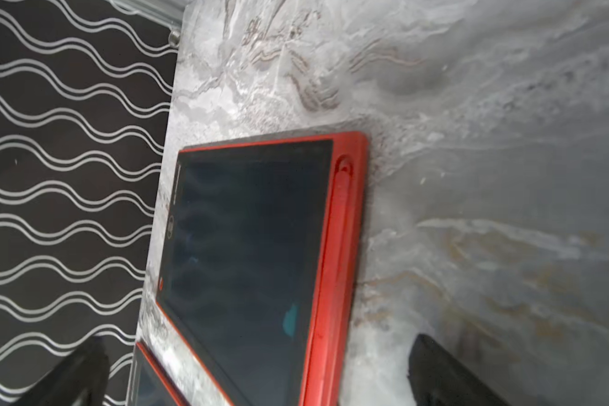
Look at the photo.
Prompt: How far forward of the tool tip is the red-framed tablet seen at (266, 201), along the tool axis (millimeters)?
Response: 92

